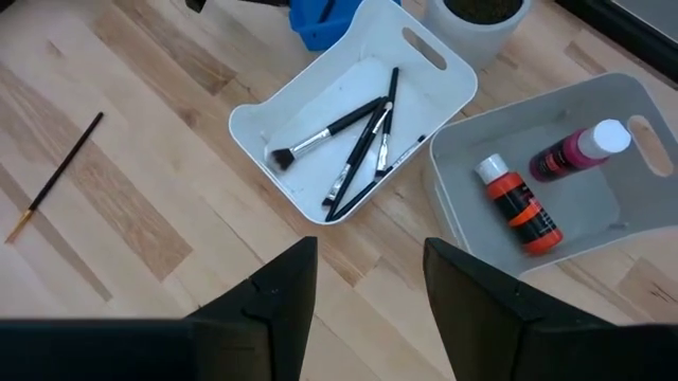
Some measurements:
Of the white tray at 344,79 and the pink bottle at 583,151, which is farther away from the fingertips on the gripper? Format: JSON
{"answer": "white tray"}

Is the robot hand farther right than the red bottle at 512,196? Format: JSON
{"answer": false}

How should the gripper move laterally to back off from the grey tray at 610,202: to the right or to the left? Format: JSON
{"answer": "left"}

